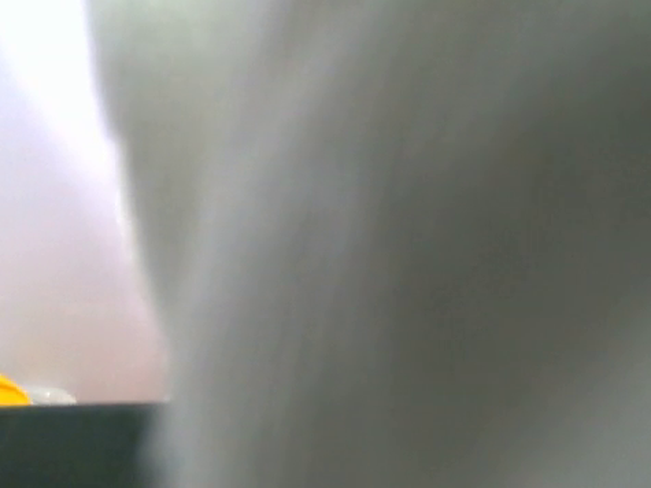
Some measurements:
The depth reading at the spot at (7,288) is 57 centimetres.
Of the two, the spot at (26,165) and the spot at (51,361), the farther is the spot at (51,361).
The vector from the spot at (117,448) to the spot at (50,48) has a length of 53 centimetres.
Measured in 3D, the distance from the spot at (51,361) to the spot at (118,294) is 12 centimetres.
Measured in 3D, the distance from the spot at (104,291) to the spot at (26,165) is 16 centimetres.
